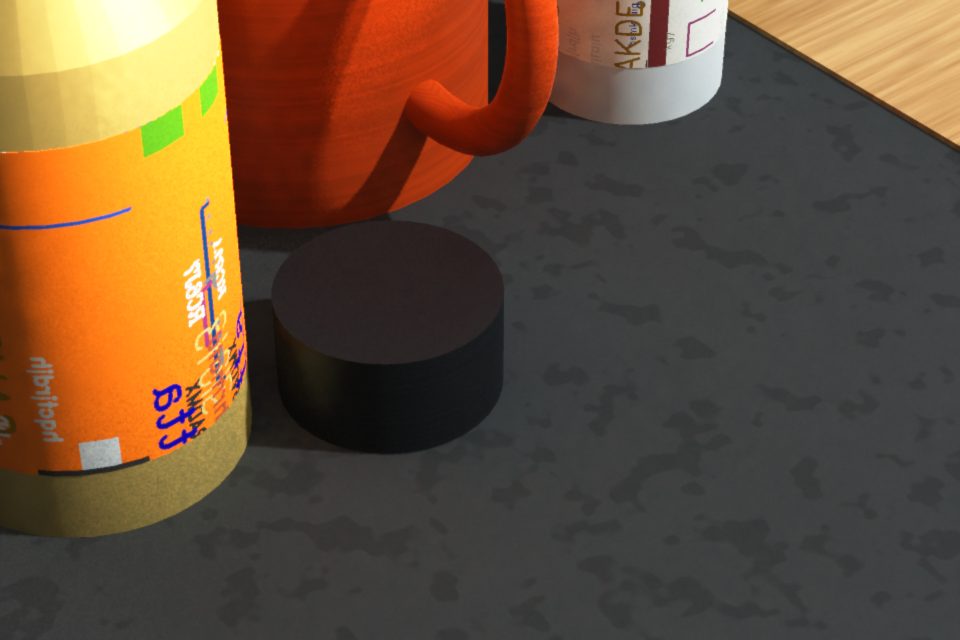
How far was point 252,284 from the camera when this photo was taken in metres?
0.456

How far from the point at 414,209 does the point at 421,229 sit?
0.141 feet

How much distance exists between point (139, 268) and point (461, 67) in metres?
0.124

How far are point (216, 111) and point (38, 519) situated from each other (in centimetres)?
8.3

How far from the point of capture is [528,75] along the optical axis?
42.7 cm

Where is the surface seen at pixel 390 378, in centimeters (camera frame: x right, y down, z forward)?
(-1.6, 1.1, 40.4)

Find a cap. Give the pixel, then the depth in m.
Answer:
[389, 336], 0.408 m

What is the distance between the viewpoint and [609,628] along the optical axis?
1.252ft

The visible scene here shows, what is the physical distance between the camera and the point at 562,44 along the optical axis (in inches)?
19.49

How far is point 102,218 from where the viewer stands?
0.358 metres

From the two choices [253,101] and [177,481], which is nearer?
[177,481]

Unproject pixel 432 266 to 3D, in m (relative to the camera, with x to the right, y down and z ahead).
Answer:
(-0.009, -0.010, 0.424)

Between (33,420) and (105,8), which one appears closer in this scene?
(105,8)

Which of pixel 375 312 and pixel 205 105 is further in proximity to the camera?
pixel 375 312

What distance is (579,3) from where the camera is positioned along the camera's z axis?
1.593 feet

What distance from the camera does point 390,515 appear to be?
40.3 cm

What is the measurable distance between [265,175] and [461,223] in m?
0.043

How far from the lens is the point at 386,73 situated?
1.488 ft
